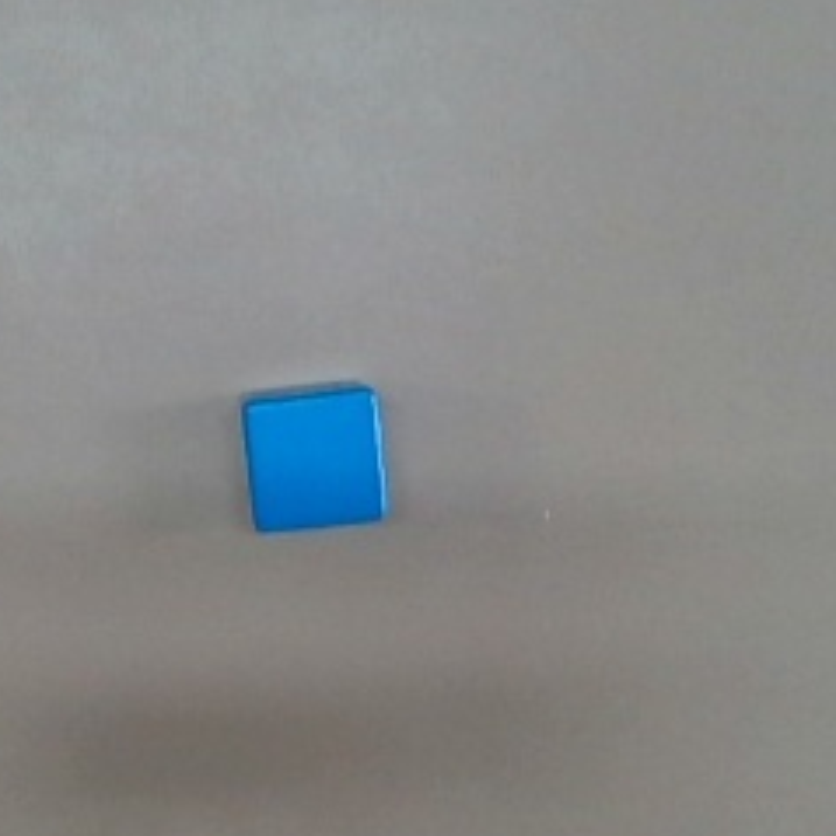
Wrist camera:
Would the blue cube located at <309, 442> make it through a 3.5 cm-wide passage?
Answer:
no
